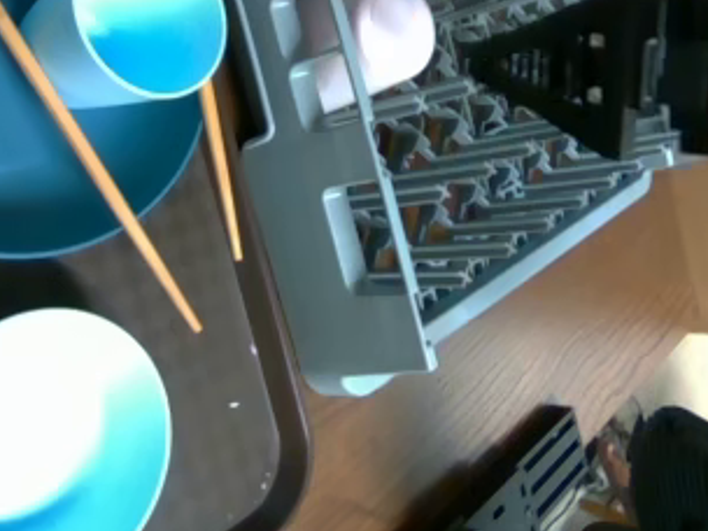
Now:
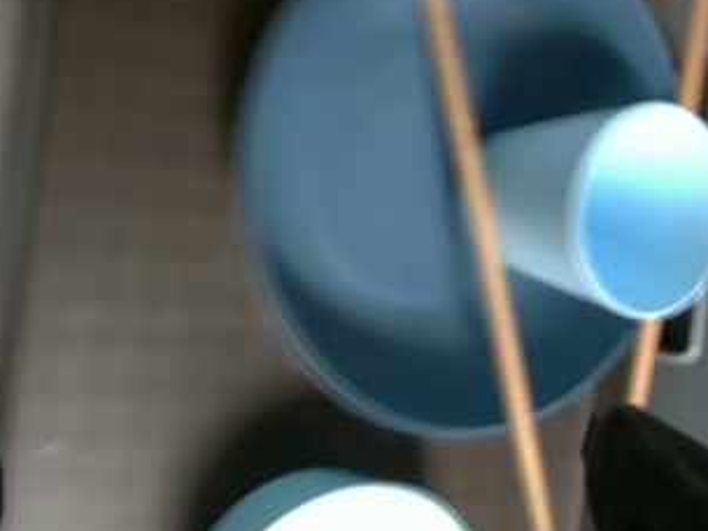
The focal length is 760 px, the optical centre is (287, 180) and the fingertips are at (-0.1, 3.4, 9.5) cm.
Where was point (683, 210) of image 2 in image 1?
[189, 8]
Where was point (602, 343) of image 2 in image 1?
[180, 141]
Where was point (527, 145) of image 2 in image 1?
[47, 1]
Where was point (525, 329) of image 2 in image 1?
[105, 153]
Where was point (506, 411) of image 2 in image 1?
[116, 218]
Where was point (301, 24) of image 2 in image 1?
out of view
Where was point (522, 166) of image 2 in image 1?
[49, 19]
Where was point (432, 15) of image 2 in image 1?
out of view
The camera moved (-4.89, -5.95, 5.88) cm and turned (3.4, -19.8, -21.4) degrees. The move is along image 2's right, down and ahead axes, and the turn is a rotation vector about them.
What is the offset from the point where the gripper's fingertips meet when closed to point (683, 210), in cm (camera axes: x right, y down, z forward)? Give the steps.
Match in image 1: (189, 8)
Lens distortion: small
Without the rotation = (189, 8) rotated by (-3.4, 19.8, 21.4) degrees = (512, 75)
Shift in x = 512 - 683 = -171 px
Pixels from centre = 512 - 287 = 225 px
Depth = (focal length * move right - pixels from centre * move ahead) / shift = (760 * (-4.89) - 225 * 5.88) / (-171) = (-3716.4 - 1323) / (-171) = -5039.4 / (-171) = 29.5 cm
Right of the camera = (x - centre x) * depth / focal length = (683 - 287) * 29.5 / 760 = 15.4 cm
Down from the camera = (y - centre y) * depth / focal length = (210 - 180) * 29.5 / 760 = 1.2 cm
Offset = (right, down, depth) - fingertips = (15.4, 1.2, 29.5) - (-0.1, 3.4, 9.5) = (15.5, -2.2, 20.0) cm
Would closing now pinch that exact spot? no
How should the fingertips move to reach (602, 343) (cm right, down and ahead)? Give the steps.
Match in image 1: (180, 141)
Lens distortion: small
Without the rotation = (180, 141) rotated by (-3.4, 19.8, 21.4) degrees = (453, 198)
Shift in x = 453 - 602 = -149 px
Pixels from centre = 453 - 287 = 166 px
Depth = (focal length * move right - pixels from centre * move ahead) / shift = (760 * (-4.89) - 166 * 5.88) / (-149) = (-3716.4 - 976.08) / (-149) = -4692.48 / (-149) = 31.5 cm
Right of the camera = (x - centre x) * depth / focal length = (602 - 287) * 31.5 / 760 = 13.1 cm
Down from the camera = (y - centre y) * depth / focal length = (343 - 180) * 31.5 / 760 = 6.8 cm
Offset = (right, down, depth) - fingertips = (13.1, 6.8, 31.5) - (-0.1, 3.4, 9.5) = (13.2, 3.4, 22.0) cm
Would closing now pinch that exact spot? no
